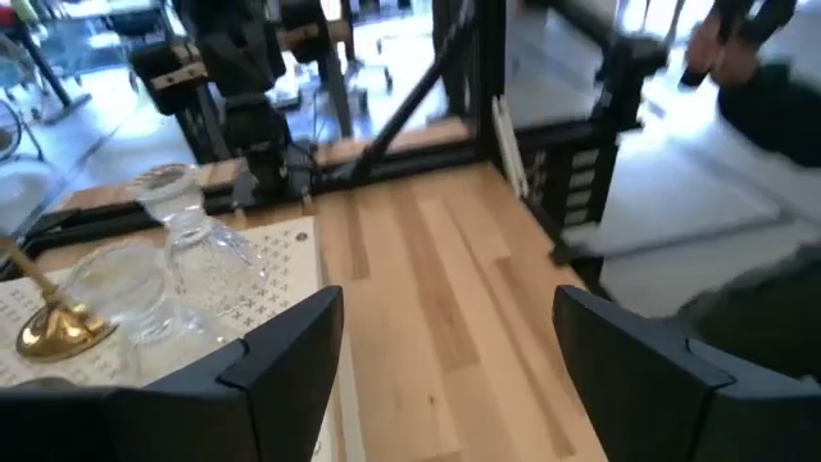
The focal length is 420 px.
Prompt: Where do I need to move, side to side and up and down, to be pointing at the gold holder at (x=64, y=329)? Reply in plain English.
Response: 24 cm to the left and 10 cm down.

Prompt: Tell me whether the jaws would still fall short of the gold holder once pushed 30 cm along their axis. (Y/N)
Response: N.

